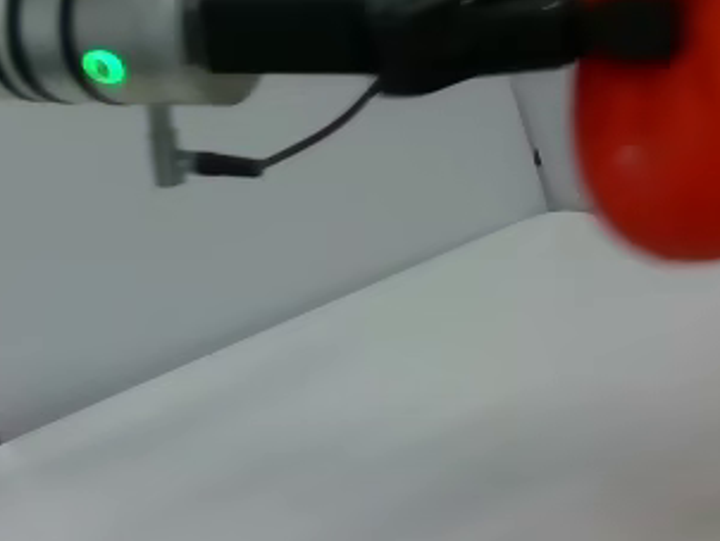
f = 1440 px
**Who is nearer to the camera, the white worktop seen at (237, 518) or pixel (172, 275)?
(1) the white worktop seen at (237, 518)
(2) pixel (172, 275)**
(1) the white worktop seen at (237, 518)

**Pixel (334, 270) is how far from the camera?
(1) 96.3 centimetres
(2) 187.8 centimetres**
(1) 96.3 centimetres

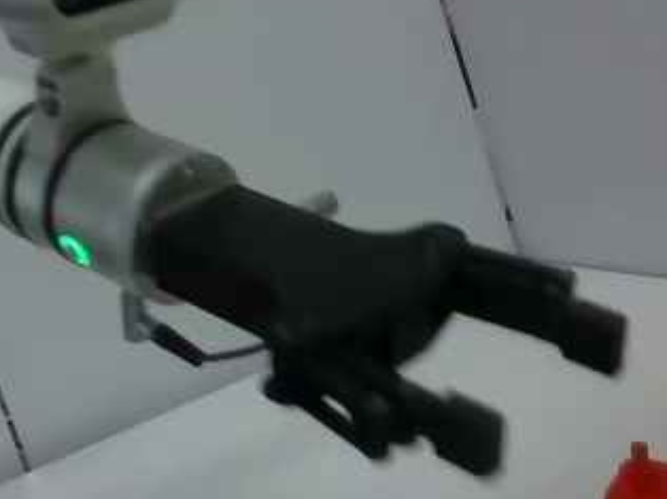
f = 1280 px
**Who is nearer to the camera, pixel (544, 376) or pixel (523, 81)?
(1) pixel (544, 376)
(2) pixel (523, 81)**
(1) pixel (544, 376)

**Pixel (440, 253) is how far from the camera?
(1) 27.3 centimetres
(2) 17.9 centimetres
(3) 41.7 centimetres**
(3) 41.7 centimetres

